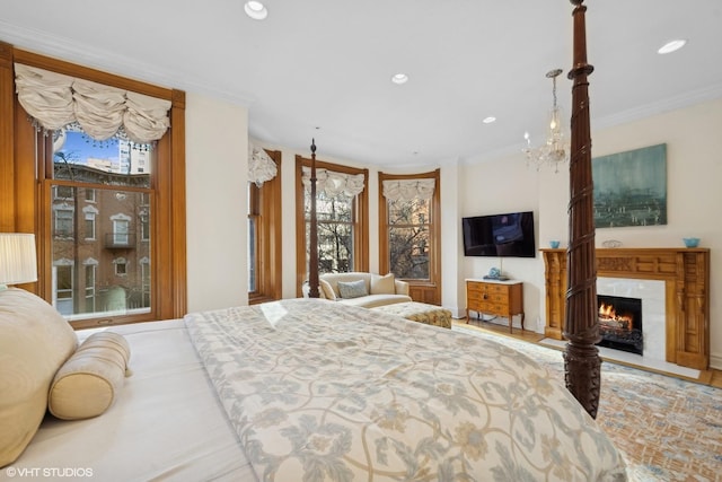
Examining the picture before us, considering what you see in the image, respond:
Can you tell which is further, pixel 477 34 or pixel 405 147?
pixel 405 147

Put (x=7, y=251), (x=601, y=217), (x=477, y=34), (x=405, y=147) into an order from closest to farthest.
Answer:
(x=7, y=251) < (x=477, y=34) < (x=601, y=217) < (x=405, y=147)

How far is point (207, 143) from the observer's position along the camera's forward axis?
2.96 metres

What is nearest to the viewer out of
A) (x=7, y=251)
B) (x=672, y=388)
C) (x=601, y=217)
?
(x=7, y=251)

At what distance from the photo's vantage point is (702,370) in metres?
2.87

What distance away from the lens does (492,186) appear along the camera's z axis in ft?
16.3

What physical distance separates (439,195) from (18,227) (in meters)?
5.14

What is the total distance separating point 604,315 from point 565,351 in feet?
10.3

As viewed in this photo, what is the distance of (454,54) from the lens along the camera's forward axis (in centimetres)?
239

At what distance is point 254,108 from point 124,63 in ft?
3.74

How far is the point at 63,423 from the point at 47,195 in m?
2.43

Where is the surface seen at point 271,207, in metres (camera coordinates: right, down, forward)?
(-1.31, -0.49, 4.41)

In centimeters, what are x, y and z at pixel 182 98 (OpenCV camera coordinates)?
(-166, -132, 280)

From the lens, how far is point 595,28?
6.91 feet

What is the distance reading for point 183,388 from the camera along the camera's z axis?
101 centimetres

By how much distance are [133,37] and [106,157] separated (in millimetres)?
1033

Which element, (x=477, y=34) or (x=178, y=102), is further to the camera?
(x=178, y=102)

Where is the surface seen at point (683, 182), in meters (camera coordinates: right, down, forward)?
(3.32, -0.60, 3.12)

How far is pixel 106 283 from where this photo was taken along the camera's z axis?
2.62 meters

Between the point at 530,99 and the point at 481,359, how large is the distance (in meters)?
3.10

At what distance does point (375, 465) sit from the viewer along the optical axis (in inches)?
26.1

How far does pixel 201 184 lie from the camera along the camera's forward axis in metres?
2.93

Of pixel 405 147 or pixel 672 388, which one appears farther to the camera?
pixel 405 147
